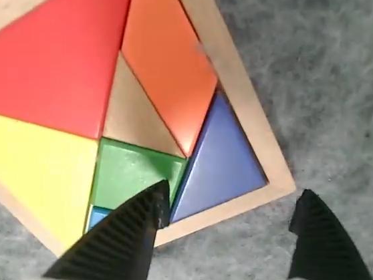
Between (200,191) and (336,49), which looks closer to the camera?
(336,49)

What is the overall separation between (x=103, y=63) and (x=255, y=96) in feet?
0.185

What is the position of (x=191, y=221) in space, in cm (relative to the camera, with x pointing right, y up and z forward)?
(0.2, -3.9, 14.6)

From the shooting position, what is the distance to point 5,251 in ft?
0.568

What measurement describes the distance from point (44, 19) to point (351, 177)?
0.138 metres

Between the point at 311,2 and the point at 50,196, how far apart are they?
0.132 m

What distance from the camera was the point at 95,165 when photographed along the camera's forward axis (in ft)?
0.421

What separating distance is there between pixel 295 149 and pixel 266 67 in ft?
0.130

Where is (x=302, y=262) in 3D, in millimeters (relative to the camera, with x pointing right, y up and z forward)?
(32, -34, 84)

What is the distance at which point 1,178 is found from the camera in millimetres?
135

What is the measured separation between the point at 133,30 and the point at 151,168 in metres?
0.057

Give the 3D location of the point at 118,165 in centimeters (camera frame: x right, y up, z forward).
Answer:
(-2.9, -1.1, 12.9)

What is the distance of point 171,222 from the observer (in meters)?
0.146

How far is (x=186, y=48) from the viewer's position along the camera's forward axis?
10.3 centimetres

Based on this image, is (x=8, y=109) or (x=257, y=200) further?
(x=257, y=200)

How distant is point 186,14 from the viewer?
0.098 m

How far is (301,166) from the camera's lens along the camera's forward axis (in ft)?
0.445

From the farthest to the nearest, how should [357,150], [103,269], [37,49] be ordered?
[357,150]
[37,49]
[103,269]

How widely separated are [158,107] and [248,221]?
3.06 inches

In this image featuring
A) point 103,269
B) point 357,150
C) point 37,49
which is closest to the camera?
point 103,269

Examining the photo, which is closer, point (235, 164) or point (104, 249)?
point (104, 249)

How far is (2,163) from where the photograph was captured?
12.9 centimetres

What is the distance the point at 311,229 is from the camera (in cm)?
9.7
